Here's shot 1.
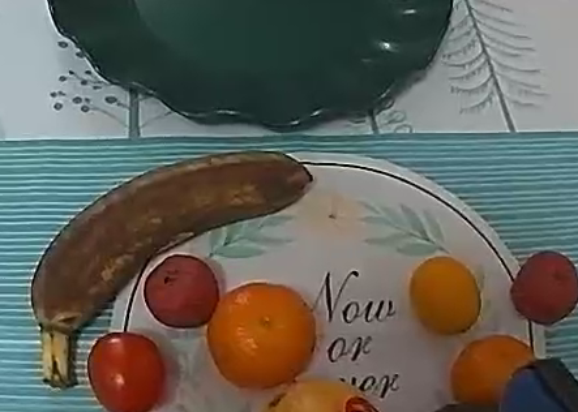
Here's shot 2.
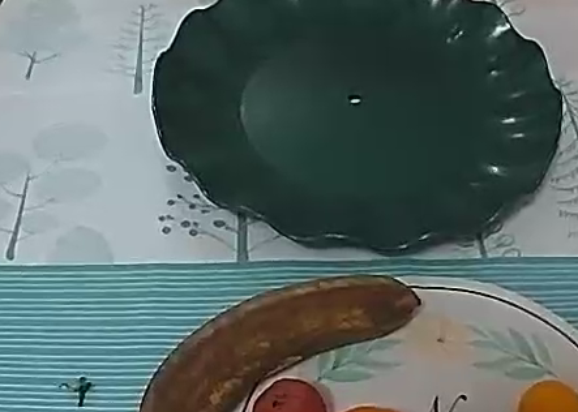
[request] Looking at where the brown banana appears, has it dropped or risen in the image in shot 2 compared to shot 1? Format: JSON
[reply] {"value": "dropped"}
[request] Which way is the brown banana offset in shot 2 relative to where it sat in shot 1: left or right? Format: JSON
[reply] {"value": "right"}
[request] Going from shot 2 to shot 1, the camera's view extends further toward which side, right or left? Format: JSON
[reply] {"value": "right"}
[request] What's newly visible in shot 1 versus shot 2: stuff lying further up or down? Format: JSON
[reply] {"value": "down"}
